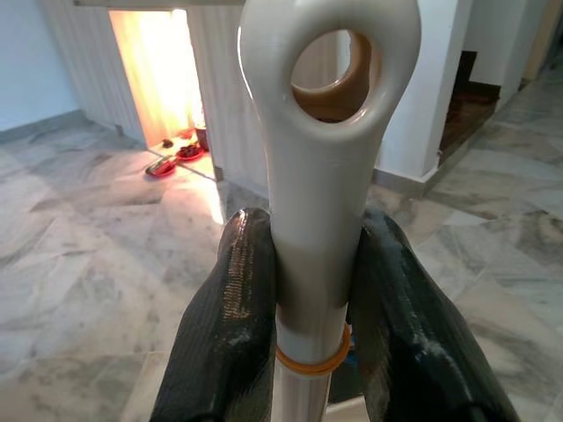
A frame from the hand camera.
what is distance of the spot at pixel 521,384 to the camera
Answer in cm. 86.4 cm
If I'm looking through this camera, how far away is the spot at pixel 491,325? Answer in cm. 97.9 cm
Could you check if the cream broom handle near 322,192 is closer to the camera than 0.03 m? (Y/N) N
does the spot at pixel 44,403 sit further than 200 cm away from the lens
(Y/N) N
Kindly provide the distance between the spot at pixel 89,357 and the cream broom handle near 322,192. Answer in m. 1.120 m
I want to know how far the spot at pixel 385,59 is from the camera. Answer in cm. 6.2 cm
